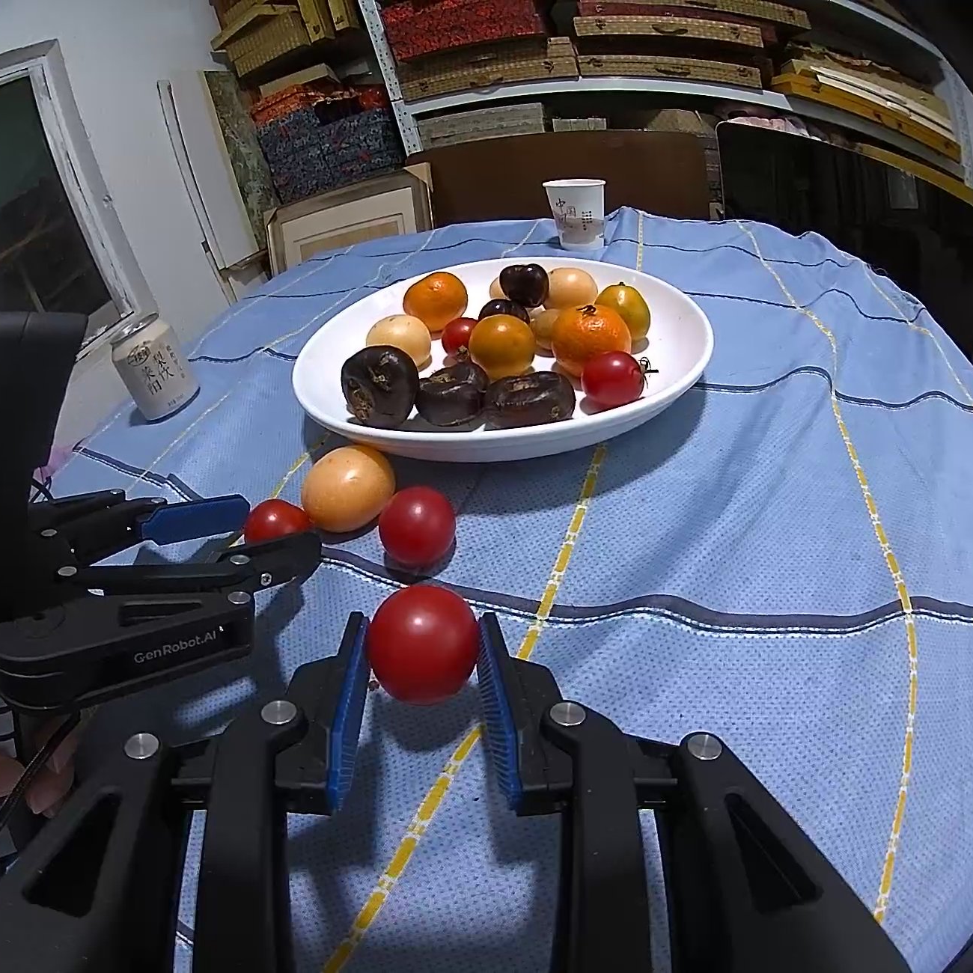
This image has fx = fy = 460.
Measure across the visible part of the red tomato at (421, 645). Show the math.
Physical size ≈ 3.1 cm
Endpoints: (412, 702), (432, 585)
Size in pixels = √((432 - 412)² + (702 - 585)²) = 119 px
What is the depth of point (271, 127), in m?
1.202
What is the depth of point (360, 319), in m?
0.326
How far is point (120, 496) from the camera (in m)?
0.194
